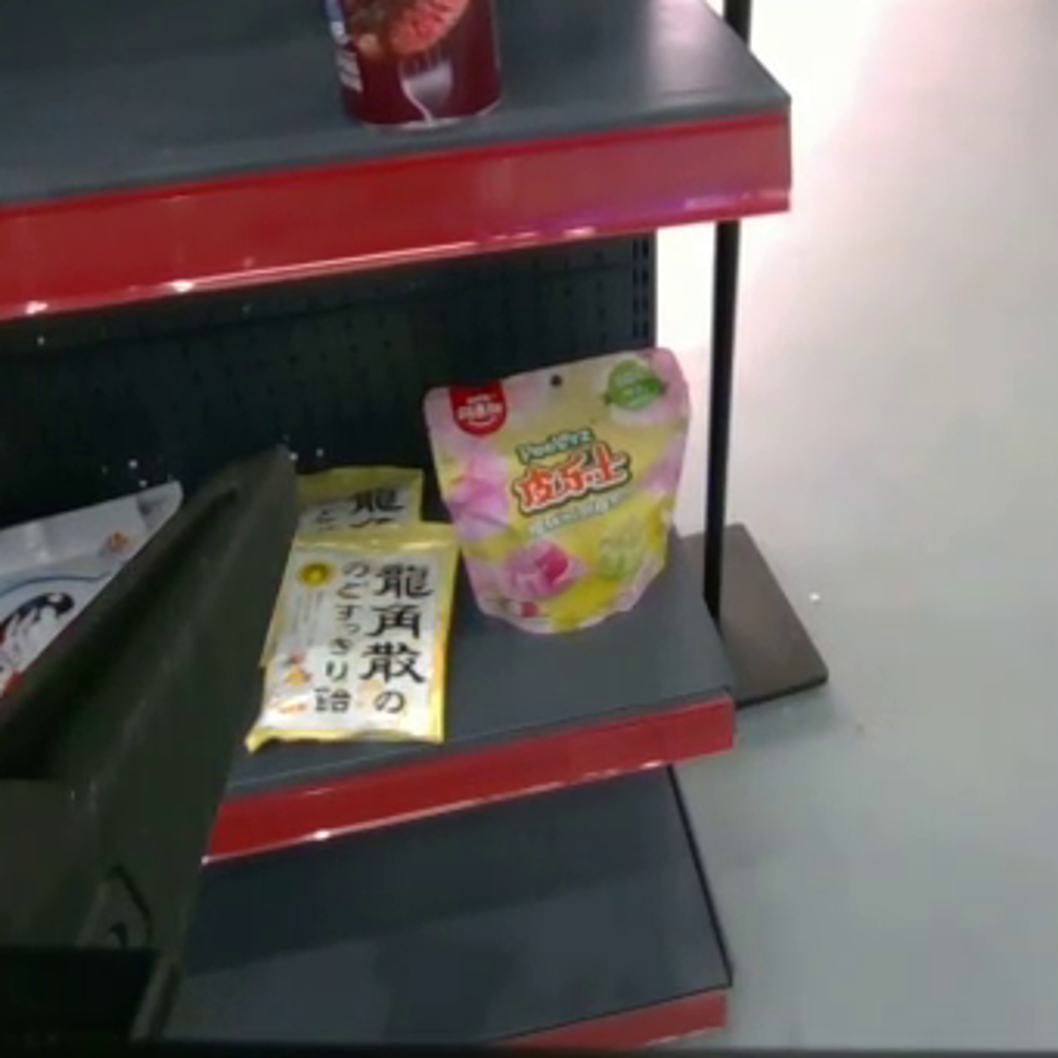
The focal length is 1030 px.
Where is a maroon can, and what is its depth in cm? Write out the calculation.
Position in the image: (411, 10)
Edge pixels: (336, 46), (494, 34)
Size in the image = √((494 − 336)² + (46 − 34)²) = 158 px
Actual size ≈ 5.9 cm
Depth = focal length × actual size ÷ size in the image = 1030 × 5.9 ÷ 158 = 38.5 cm
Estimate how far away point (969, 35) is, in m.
2.627
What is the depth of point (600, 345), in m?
0.874
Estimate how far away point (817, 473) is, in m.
1.598
